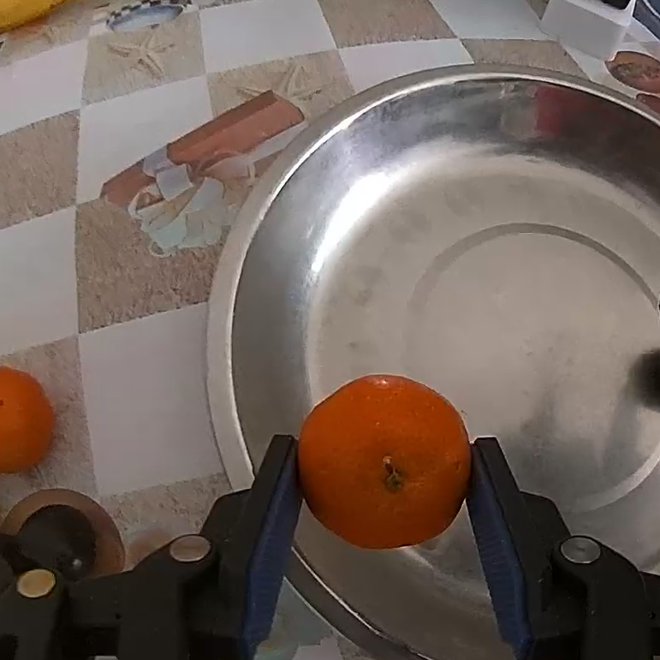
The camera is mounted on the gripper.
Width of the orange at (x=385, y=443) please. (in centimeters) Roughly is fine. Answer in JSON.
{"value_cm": 4}
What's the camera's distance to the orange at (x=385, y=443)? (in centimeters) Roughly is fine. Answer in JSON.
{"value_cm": 10}
